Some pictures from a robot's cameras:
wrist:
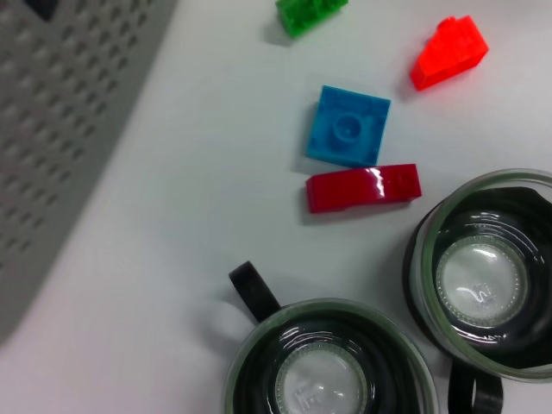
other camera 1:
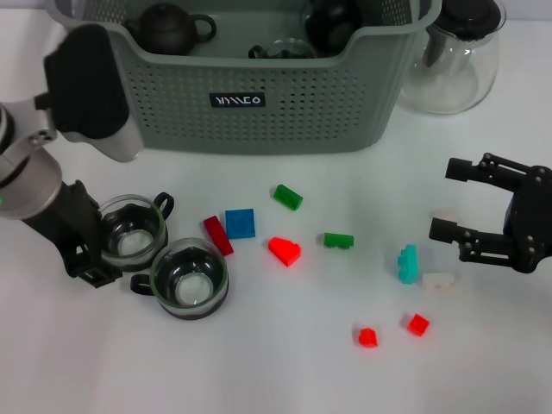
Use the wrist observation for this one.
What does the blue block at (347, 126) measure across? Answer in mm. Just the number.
32
